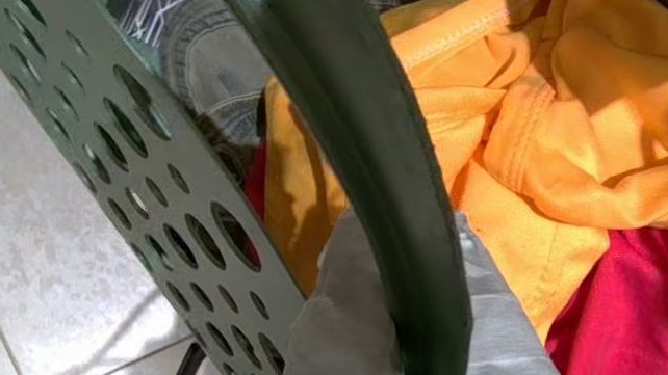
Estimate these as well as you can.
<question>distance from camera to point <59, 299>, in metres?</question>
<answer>It's about 0.731 metres away.</answer>
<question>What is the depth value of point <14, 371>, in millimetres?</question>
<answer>712 millimetres, roughly.</answer>
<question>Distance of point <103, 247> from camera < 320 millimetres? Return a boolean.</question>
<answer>False</answer>
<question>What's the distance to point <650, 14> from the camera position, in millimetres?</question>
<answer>It's about 208 millimetres away.</answer>
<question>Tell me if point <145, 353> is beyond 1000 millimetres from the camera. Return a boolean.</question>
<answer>False</answer>
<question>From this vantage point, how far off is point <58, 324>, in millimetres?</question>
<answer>It's roughly 727 millimetres from the lens.</answer>
